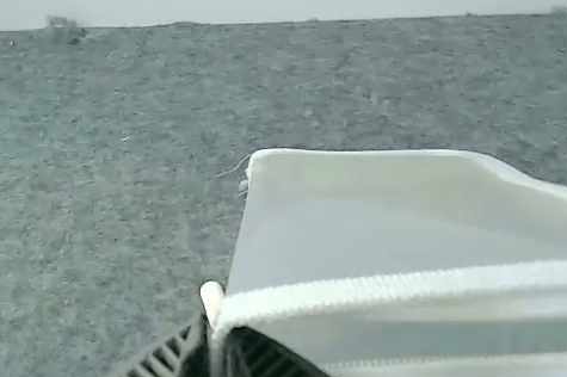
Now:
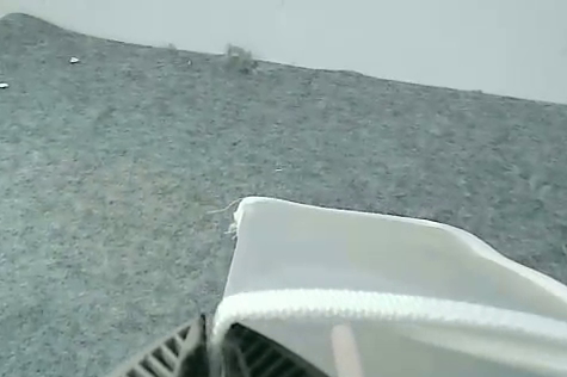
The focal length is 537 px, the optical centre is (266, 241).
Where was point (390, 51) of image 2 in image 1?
out of view
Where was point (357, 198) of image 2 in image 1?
[211, 151]
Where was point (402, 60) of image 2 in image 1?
[236, 1]
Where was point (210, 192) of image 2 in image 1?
[56, 177]
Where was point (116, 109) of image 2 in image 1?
out of view
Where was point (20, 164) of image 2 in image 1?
out of view
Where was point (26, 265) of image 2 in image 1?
out of view
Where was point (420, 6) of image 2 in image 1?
out of view
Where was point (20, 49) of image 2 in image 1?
out of view
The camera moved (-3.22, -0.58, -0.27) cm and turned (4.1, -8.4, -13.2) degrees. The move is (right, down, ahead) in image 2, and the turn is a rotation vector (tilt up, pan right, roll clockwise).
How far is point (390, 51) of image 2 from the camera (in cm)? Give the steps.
In image 1: out of view, so can't triangulate
Depth by eye ~ 46.4 cm
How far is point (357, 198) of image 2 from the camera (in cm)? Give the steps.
In image 1: (211, 151)
Lens distortion: small
Without the rotation = (211, 151) rotated by (-4.1, 8.4, 13.2) degrees = (307, 189)
Parallax in x = 307 - 357 = -50 px
Pixels from centre = 307 - 266 = 41 px
Depth = (focal length * move right - pixels from centre * move ahead) / parallax = (537 * (-3.22) - 41 * (-0.27)) / (-50) = (-1729.14 - (-11.07)) / (-50) = -1718.07 / (-50) = 34.4 cm
